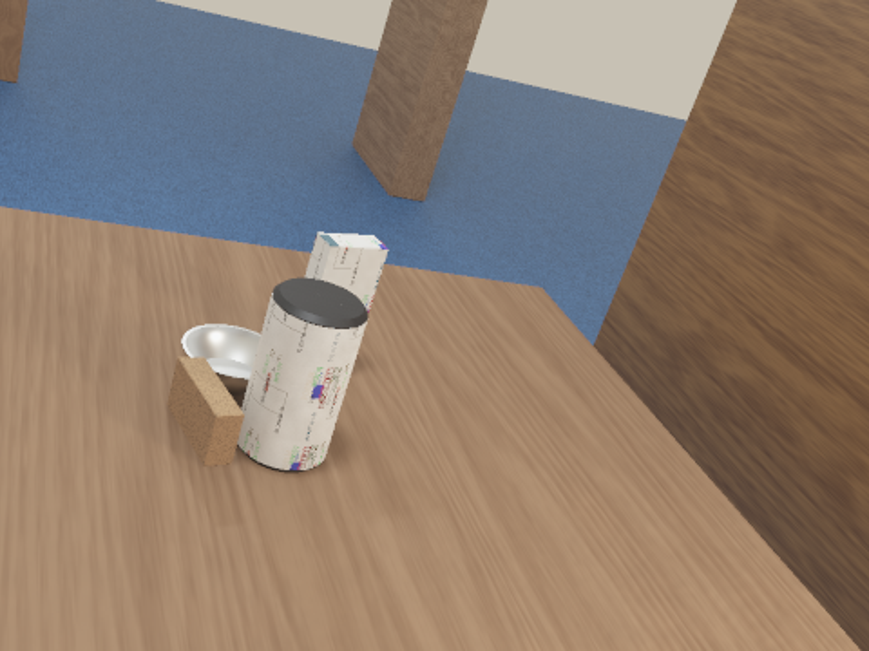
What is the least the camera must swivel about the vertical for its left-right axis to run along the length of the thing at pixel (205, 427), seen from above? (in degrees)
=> 57
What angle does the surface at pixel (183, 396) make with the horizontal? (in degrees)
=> 90
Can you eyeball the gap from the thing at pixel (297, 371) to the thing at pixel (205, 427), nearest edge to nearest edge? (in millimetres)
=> 10
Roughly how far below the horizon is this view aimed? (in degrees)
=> 24
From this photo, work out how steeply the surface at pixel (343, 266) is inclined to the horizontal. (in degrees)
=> 90
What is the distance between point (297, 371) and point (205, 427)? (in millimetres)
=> 75
